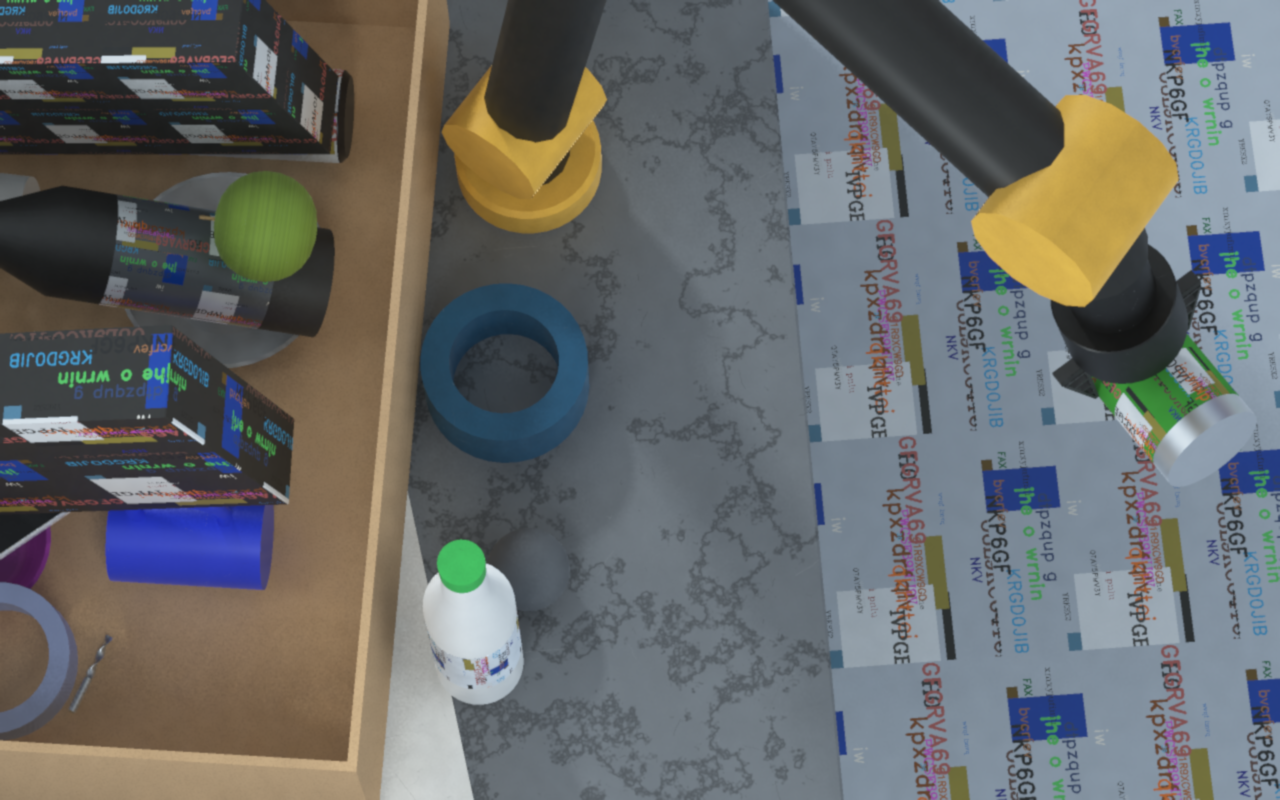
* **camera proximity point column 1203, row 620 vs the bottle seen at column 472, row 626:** the bottle seen at column 472, row 626
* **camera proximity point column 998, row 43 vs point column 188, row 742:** point column 188, row 742
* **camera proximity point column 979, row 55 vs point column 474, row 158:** point column 979, row 55
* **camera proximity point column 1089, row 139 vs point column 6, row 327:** point column 1089, row 139
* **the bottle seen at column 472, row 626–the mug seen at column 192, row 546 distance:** 0.2 m
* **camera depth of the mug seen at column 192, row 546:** 2.5 m
